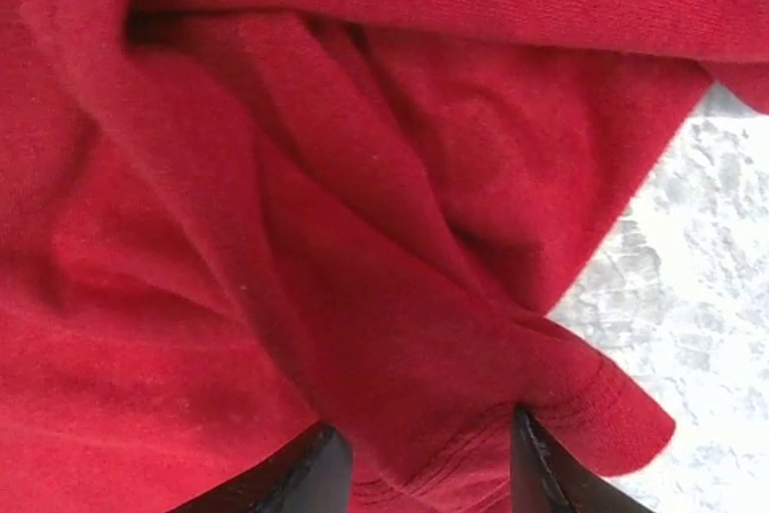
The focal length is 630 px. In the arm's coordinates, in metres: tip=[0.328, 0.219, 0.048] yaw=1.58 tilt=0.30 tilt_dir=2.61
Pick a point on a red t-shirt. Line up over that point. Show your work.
Red t-shirt: at (247, 206)
Going straight down, the gripper lands at: (427, 419)
Gap right in the image ≈ -0.033 m
Gap up in the image ≈ 0.053 m
Image right, in the arm's axes = (cos(yaw), sin(yaw)) = (cos(1.58), sin(1.58)) = (-0.009, 1.000)
Image up, in the arm's axes = (-sin(yaw), cos(yaw)) = (-1.000, -0.009)
Move = gap right * image right + gap up * image up = -0.033 * (-0.009, 1.000) + 0.053 * (-1.000, -0.009) = (-0.053, -0.033) m
Target = tip + move = (0.328, 0.219) + (-0.053, -0.033) = (0.275, 0.186) m
Distance to move = sqrt((-0.053)^2 + (-0.033)^2) = 0.062 m
Lined up to begin with (within 0.02 m)? 0.062 >= 0.02, so no
